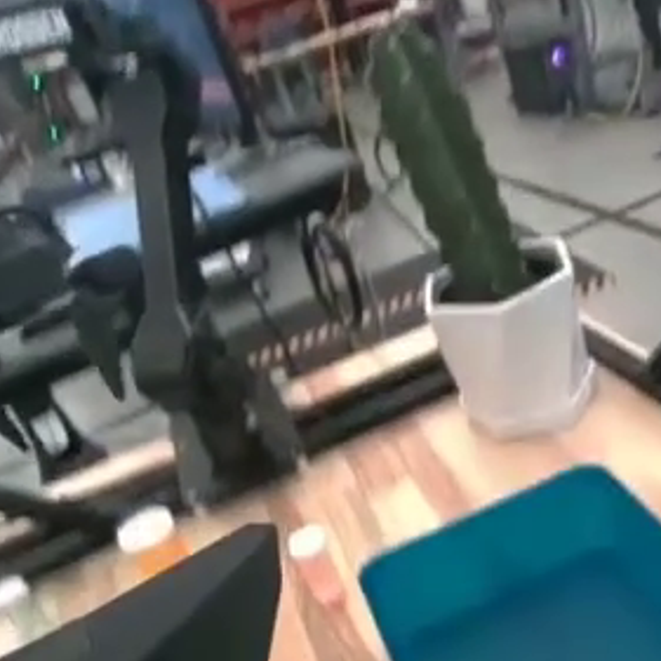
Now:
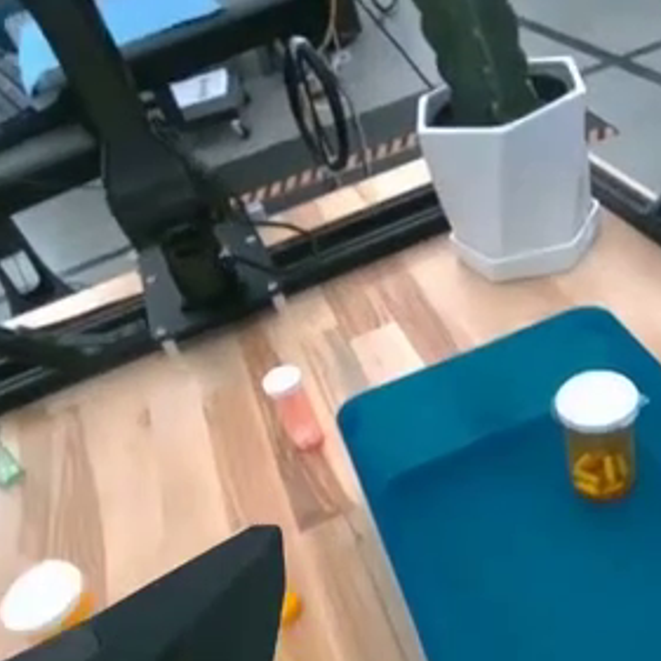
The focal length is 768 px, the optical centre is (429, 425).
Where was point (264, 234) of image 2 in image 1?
[287, 400]
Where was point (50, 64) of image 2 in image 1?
[95, 255]
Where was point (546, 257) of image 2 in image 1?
[549, 416]
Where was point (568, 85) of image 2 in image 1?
[557, 265]
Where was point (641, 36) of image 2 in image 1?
[629, 192]
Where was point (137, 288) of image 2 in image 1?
[169, 455]
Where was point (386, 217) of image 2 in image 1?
[398, 381]
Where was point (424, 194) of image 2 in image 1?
[432, 359]
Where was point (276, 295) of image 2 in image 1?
[299, 458]
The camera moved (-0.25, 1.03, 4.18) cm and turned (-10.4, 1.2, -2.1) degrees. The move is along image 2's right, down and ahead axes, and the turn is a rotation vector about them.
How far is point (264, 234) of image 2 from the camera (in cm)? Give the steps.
In image 1: (287, 400)
Lens distortion: small
Corrected for the turn = (287, 400) rotated by (10.4, -1.2, 2.1) degrees = (270, 252)
Shift in y = 252 - 234 = 18 px
Pixels from centre = 252 - 425 = -173 px
Depth = (focal length * move down - pixels from centre * move ahead) / shift = (768 * 1.03 - (-173) * 4.18) / 18 = (791.04 - (-723.14)) / 18 = 1514.18 / 18 = 84.1 cm
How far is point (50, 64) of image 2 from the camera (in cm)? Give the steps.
In image 1: (95, 255)
Lens distortion: small
Corrected for the turn = (95, 255) rotated by (10.4, -1.2, 2.1) degrees = (64, 85)
Shift in y = 85 - 64 = 21 px
Pixels from centre = 85 - 425 = -340 px
Depth = (focal length * move down - pixels from centre * move ahead) / shift = (768 * 1.03 - (-340) * 4.18) / 21 = (791.04 - (-1421.2)) / 21 = 2212.24 / 21 = 105.3 cm
